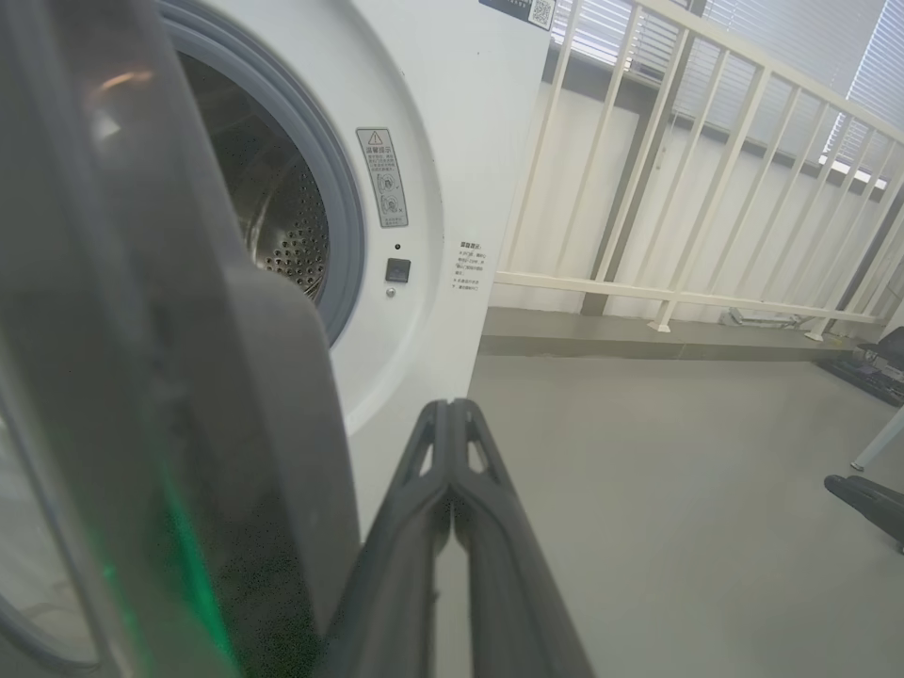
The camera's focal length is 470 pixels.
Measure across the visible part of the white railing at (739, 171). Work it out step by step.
Physical size: about 79.9 cm
Opposite edges: (701, 304), (773, 57)
Size in pixels = sqrt((773 - 701)^2 + (304 - 57)^2) = 257 px
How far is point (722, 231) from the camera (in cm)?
157.7
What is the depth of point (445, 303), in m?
0.433
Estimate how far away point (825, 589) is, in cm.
80.2
